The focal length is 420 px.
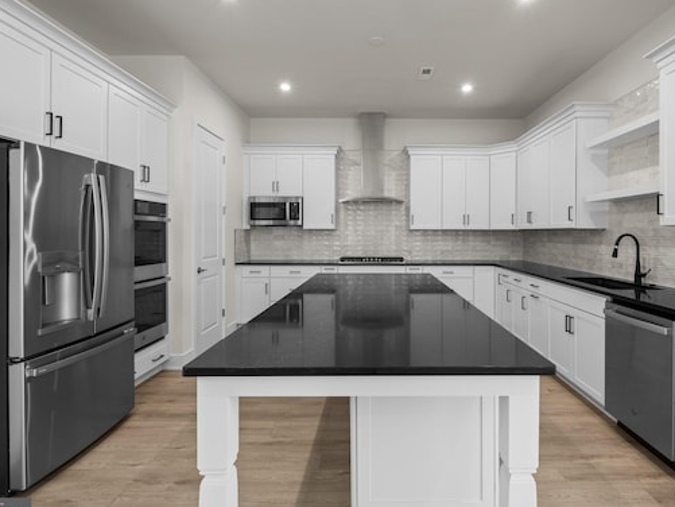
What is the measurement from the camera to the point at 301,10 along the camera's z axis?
310 centimetres

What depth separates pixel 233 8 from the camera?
3.12 m

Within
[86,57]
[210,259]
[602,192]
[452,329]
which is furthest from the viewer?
[210,259]

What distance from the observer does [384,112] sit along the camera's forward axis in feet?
18.6

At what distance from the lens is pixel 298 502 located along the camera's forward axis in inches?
82.6

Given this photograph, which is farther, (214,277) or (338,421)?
(214,277)

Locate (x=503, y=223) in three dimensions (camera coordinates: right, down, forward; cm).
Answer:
(217, -40, 537)

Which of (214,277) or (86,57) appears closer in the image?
(86,57)

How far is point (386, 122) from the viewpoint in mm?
5948

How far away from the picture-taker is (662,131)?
247 centimetres

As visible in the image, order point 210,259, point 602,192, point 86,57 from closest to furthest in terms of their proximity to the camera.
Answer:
1. point 86,57
2. point 602,192
3. point 210,259

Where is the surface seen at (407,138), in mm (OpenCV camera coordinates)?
(1013, -1653, 5958)

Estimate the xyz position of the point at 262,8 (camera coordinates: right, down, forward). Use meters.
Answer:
(-0.55, -1.80, 3.11)

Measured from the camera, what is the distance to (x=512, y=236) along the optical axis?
5.88 meters

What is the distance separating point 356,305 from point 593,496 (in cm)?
151

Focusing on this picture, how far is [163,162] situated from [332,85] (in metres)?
1.96

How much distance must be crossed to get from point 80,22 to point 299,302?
10.1 ft

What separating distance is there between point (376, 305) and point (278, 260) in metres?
3.99

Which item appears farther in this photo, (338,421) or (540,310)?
(540,310)

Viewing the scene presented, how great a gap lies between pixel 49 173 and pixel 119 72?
1.39 meters

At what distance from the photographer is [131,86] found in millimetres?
3488

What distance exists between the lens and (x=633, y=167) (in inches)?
129

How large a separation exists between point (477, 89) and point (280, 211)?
2.87 meters
